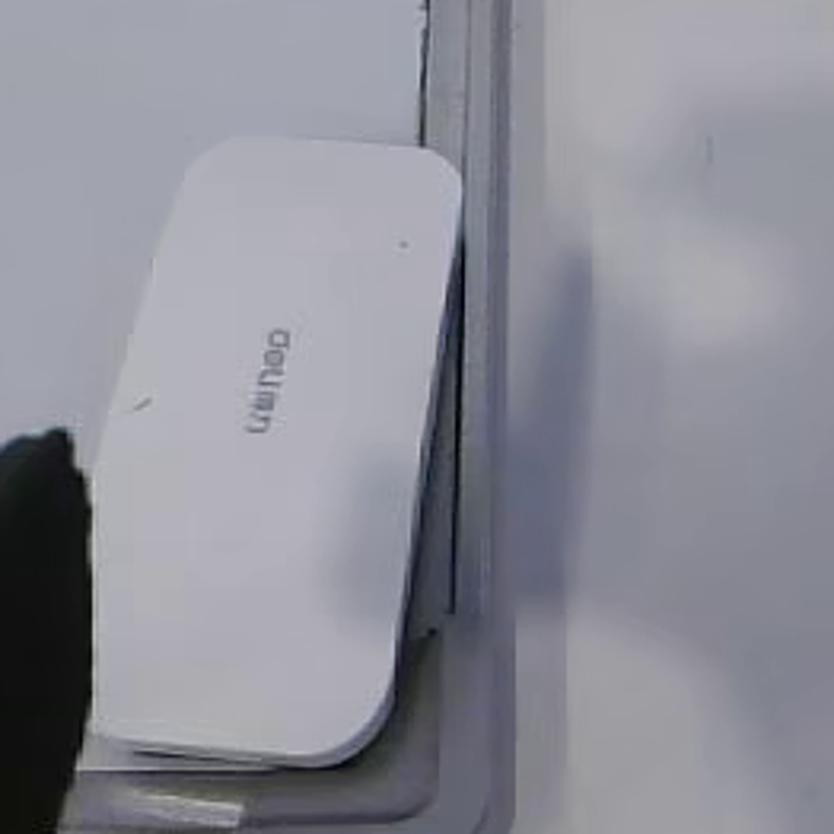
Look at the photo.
Operator: need width of the white eraser at [259, 466]
Robot: 2.4 inches
Operator: what is distance of the white eraser at [259, 466] to the camera
Robot: 11.5 inches
